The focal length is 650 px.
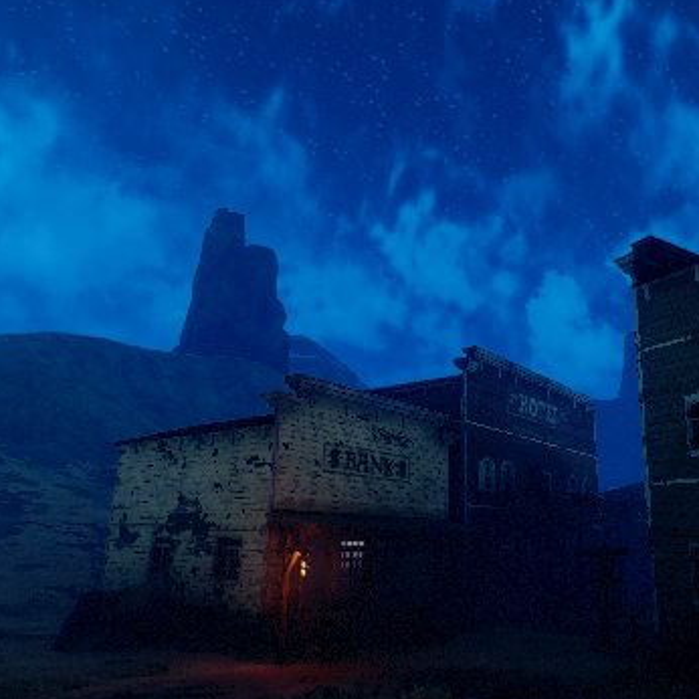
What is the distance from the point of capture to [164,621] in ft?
71.7

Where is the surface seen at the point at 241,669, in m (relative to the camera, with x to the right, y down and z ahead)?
(-2.73, 8.42, 17.39)

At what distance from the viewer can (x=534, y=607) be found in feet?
91.8

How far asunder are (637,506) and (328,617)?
32380 mm

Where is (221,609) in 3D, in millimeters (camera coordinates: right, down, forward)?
(-4120, 8651, 22153)

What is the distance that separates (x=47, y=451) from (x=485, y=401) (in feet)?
130

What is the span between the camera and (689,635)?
51.2 ft

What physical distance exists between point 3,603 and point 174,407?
53.0 meters

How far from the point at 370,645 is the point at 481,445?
13.5 m

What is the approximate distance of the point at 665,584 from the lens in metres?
16.5

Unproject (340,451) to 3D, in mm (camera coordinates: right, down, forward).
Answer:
(-228, 3870, 24536)

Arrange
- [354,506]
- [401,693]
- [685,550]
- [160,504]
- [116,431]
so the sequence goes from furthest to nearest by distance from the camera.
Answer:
[116,431]
[160,504]
[354,506]
[685,550]
[401,693]

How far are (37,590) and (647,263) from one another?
29.9 m

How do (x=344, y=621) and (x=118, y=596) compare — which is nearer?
(x=344, y=621)

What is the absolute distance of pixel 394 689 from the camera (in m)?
14.7

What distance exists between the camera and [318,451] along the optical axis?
935 inches

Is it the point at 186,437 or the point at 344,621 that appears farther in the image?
the point at 186,437

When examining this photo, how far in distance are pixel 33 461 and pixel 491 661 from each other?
46.1 m

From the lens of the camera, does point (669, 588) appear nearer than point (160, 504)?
Yes

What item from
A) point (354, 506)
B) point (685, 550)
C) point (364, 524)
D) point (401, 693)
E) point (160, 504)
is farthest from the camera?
point (160, 504)

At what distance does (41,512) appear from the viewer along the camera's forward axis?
42.7 metres

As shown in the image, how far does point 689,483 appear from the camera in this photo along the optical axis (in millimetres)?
16381

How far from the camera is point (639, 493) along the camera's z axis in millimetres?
44200
